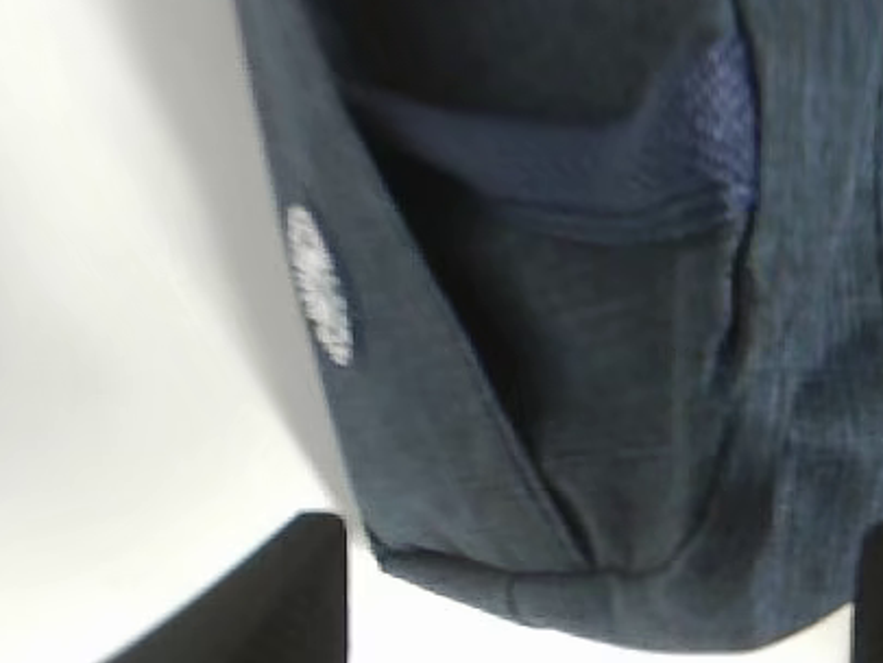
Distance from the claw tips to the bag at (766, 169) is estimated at 5.3 cm.
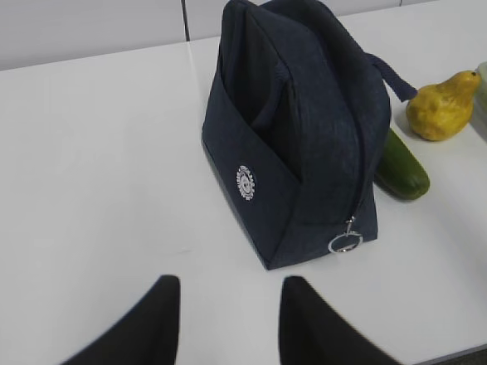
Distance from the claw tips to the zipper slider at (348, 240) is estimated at 27.9 cm.
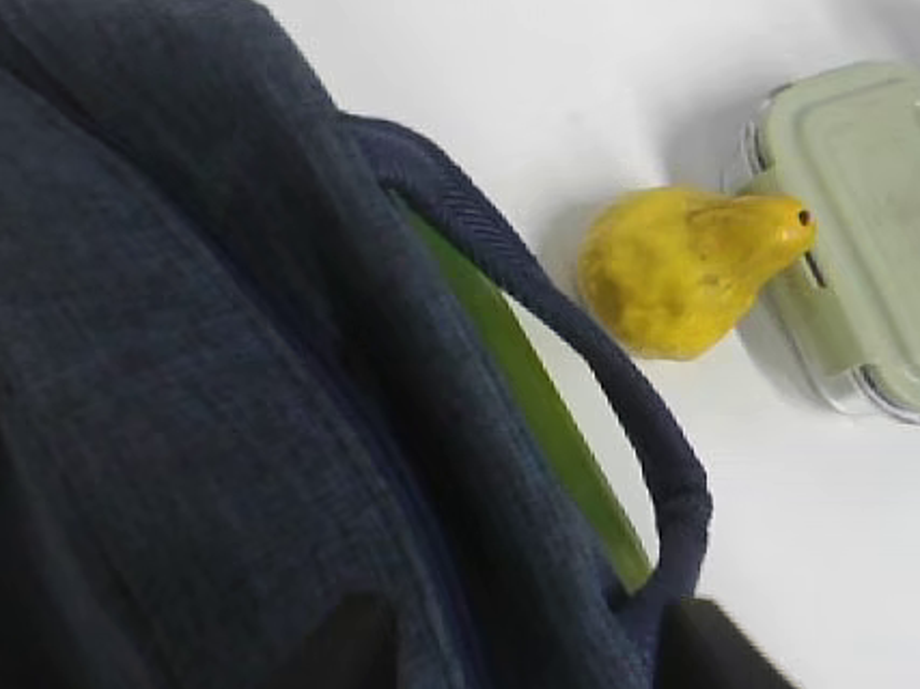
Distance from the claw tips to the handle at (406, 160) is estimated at 12.6 cm.
